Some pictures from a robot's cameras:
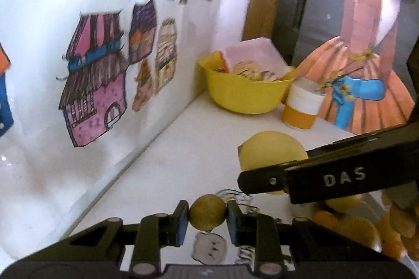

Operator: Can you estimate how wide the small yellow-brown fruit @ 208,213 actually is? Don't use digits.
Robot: Twenty-six millimetres
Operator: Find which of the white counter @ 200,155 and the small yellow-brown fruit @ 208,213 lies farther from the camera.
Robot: The white counter
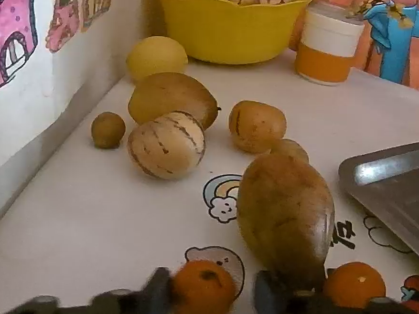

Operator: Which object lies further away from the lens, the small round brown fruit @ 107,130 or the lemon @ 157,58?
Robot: The lemon
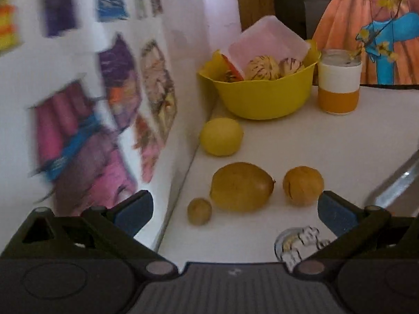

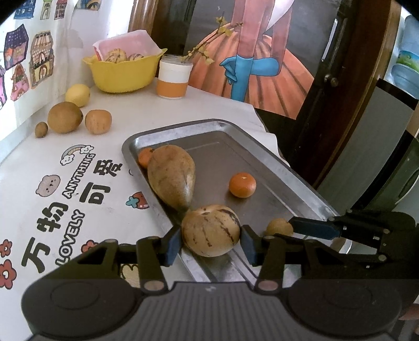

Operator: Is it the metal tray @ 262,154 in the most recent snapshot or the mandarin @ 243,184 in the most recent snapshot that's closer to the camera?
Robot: The mandarin
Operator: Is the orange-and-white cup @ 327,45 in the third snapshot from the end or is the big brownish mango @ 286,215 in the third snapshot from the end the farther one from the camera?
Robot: The orange-and-white cup
